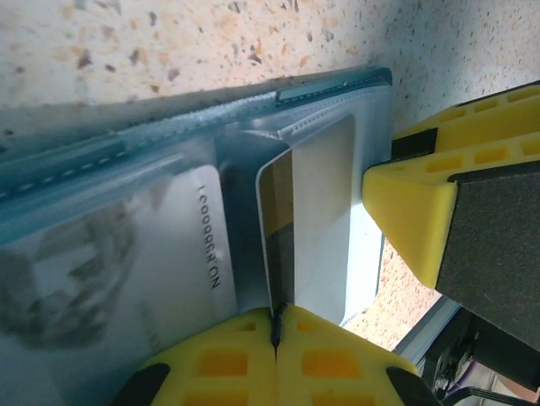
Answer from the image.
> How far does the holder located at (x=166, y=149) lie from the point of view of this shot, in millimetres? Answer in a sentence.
The range from the camera to the holder located at (x=166, y=149) is 69 millimetres.
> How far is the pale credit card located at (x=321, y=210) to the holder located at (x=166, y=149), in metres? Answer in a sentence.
The distance separating the pale credit card located at (x=321, y=210) and the holder located at (x=166, y=149) is roughly 0.056 metres.
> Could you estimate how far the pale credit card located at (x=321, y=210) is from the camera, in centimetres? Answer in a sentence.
The pale credit card located at (x=321, y=210) sits 10.9 centimetres from the camera.
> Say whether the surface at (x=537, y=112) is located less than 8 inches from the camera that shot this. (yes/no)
Yes
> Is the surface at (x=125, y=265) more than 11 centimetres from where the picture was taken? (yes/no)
No
